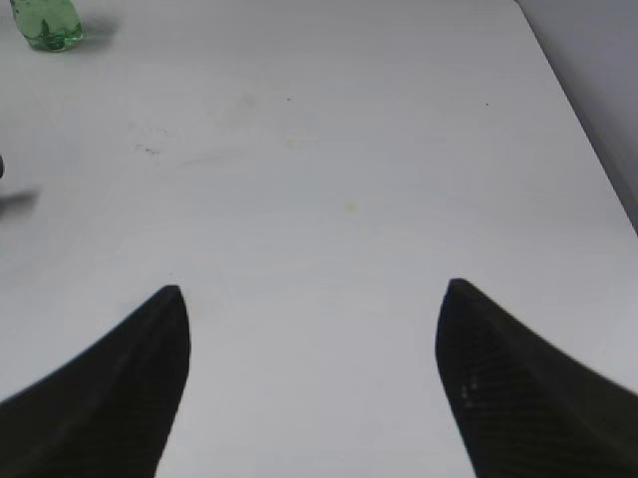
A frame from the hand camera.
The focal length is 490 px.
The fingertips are 19.9 centimeters off the table.
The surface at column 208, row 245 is 0.0 centimeters above the table.
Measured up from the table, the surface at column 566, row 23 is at 2.1 centimeters.
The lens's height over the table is 31.1 centimeters.
